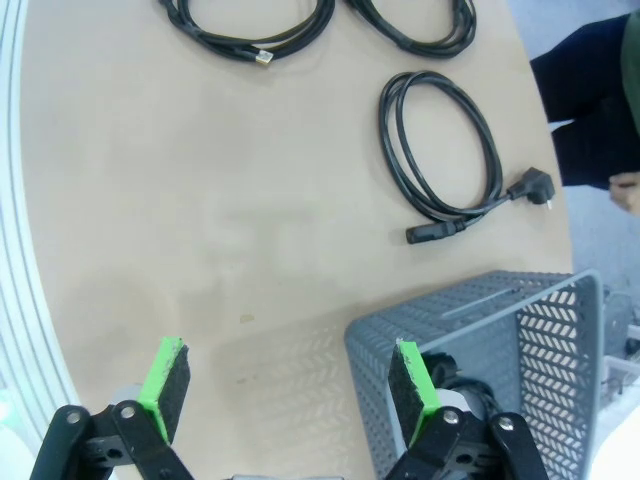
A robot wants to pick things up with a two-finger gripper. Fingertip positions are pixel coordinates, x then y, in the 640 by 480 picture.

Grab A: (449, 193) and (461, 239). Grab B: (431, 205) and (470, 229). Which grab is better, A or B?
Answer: A

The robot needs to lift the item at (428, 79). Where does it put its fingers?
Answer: [[468, 155], [508, 148]]

